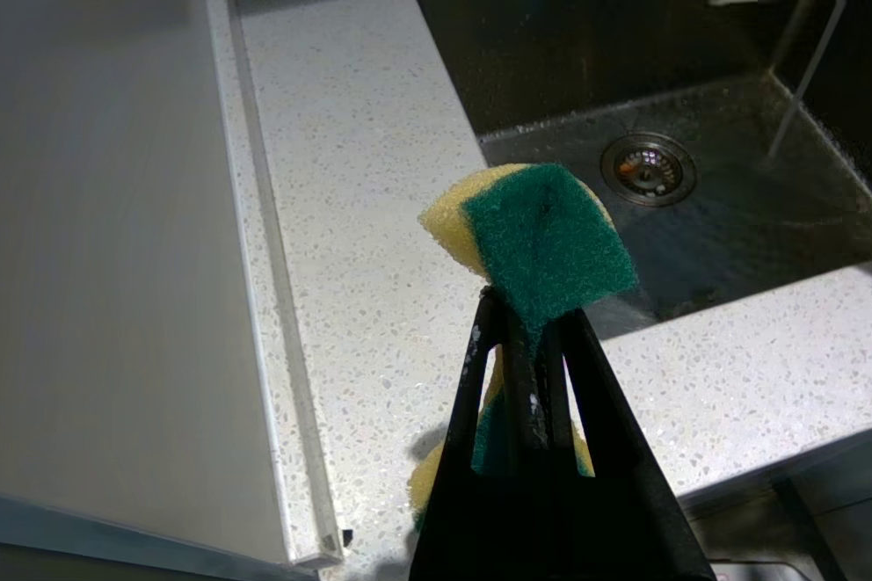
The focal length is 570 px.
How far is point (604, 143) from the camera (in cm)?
73.2
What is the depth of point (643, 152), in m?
0.726
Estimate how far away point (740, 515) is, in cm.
110.6
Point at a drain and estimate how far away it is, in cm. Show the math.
Position in the image: (646, 161)
Edge pixels: (601, 169), (693, 169)
Size in the image = 693 − 601 = 92 px
True size ≈ 11.6 cm
Depth = focal length × true size / size in the image = 570 × 11.6 / 92 = 71.9 cm
